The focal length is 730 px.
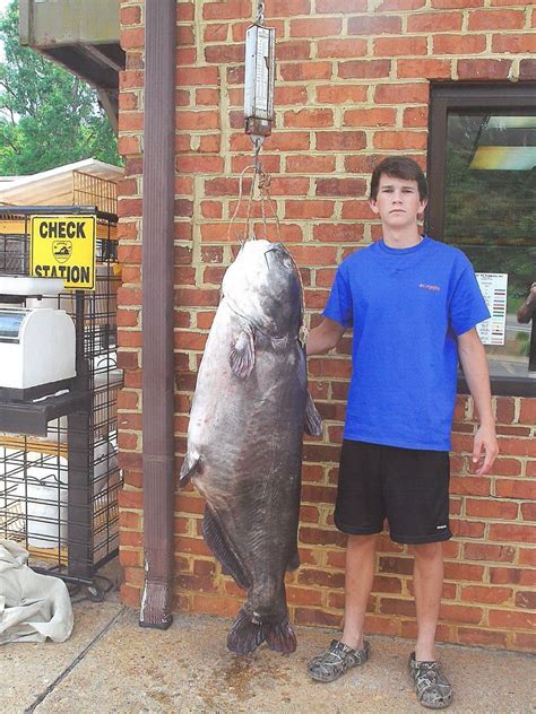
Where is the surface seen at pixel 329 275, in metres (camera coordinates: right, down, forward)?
(0.27, -0.36, 3.15)

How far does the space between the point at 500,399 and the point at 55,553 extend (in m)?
2.36

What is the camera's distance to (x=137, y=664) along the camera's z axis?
295 cm

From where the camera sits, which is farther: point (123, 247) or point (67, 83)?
point (67, 83)

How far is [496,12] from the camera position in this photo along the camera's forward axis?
116 inches

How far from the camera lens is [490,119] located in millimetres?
3133

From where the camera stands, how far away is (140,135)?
3.24m

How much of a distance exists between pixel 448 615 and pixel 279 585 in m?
0.98

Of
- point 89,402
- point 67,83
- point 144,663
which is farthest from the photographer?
point 67,83

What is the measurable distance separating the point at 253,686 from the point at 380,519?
32.0 inches

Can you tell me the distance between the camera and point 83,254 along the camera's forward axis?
3.31m

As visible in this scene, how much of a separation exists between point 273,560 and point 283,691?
1.95ft

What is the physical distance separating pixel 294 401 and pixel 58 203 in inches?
89.6

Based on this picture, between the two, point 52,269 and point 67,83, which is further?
point 67,83

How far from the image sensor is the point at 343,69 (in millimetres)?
3061

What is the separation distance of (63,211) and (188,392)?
3.30 feet

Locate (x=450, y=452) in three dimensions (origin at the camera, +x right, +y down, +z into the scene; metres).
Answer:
(0.78, 0.41, 3.11)

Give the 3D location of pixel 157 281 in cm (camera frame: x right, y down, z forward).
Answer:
(-48, -33, 316)

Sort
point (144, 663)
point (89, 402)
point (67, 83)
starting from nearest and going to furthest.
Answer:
point (144, 663) < point (89, 402) < point (67, 83)

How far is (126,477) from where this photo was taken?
3398 millimetres

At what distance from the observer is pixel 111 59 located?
4.49 metres

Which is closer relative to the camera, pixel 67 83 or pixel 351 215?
pixel 351 215

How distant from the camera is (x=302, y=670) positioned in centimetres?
294
